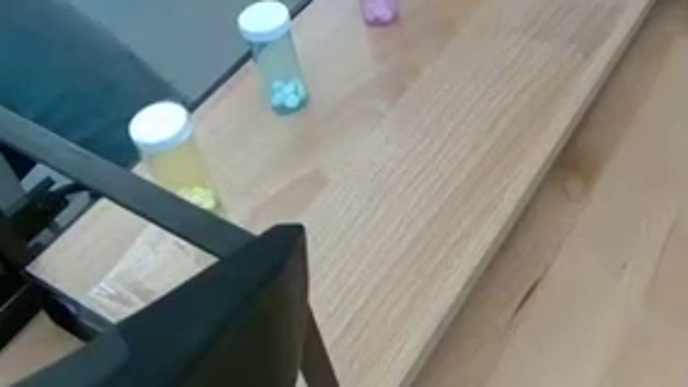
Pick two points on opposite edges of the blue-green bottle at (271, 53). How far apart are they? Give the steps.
True span ≈ 6.7 cm
Edge pixels: (259, 1), (287, 114)
Span in the image = √((287 - 259)² + (114 - 1)²) = 116 px
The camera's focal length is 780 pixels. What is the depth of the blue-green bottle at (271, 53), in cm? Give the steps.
Depth = focal length × true span / span in the image = 780 × 6.7 / 116 = 45.1 cm
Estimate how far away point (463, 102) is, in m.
0.440
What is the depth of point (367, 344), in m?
0.340
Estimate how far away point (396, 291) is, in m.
0.358
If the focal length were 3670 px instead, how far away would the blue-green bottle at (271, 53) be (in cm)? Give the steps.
Depth = focal length × true span / span in the image = 3670 × 6.7 / 116 = 212.0 cm
